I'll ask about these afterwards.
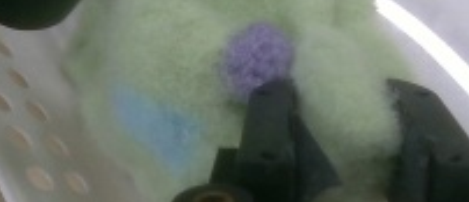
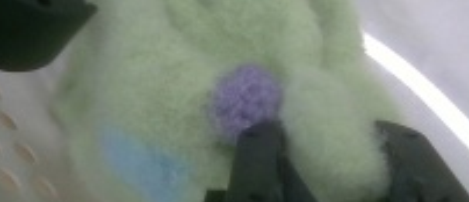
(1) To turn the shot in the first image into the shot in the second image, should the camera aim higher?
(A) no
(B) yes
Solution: (B) yes
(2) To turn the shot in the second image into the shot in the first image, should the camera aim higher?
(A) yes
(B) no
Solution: (B) no
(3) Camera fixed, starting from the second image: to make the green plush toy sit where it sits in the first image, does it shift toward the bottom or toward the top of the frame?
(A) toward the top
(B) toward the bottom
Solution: (A) toward the top
